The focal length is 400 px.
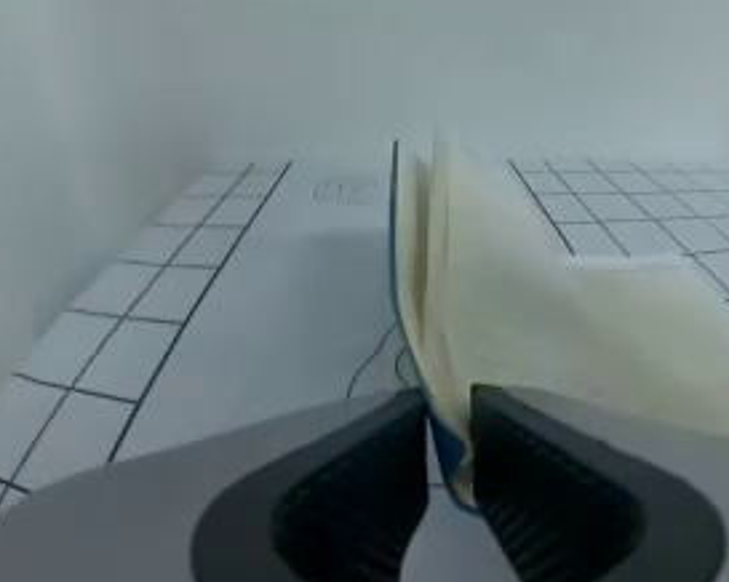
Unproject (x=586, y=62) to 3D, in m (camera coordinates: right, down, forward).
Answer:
(0.282, -0.293, 0.412)

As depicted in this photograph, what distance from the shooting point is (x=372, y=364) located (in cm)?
25.0

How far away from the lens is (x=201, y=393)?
241 millimetres

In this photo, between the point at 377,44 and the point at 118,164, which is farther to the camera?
the point at 118,164

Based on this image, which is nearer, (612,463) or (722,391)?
(612,463)

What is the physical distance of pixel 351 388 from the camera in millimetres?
237

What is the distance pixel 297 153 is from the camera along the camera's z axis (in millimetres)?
527

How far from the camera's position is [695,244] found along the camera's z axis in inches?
12.05

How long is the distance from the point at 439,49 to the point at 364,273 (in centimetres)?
30.8

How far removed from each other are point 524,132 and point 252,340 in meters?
0.43

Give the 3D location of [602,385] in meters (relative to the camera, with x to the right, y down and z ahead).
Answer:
(0.129, 0.059, 0.203)

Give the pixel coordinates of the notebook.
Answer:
[527, 313]

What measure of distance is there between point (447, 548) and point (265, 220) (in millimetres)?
329

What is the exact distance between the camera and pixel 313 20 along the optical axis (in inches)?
16.43

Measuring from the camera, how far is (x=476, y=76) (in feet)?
1.45

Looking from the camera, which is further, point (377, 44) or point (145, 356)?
point (377, 44)

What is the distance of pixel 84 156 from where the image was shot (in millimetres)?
551

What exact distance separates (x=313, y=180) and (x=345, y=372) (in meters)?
0.29
